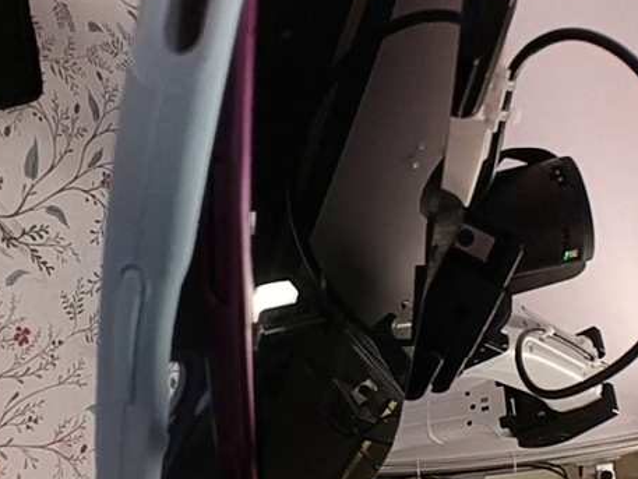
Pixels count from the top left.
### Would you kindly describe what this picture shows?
The picture shows a close-up of pale blue and purple edges in front of black and white mechanical parts with dark cables, with a patterned surface on the left.

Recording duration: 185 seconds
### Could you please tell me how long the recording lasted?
185 seconds

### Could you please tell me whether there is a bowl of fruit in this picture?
No, there is no bowl of fruit in the picture.

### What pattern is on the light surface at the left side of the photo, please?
It has a botanical pattern of thin branches, leaves and small red flowers.

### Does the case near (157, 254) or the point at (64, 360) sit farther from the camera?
I think the point at (64, 360).

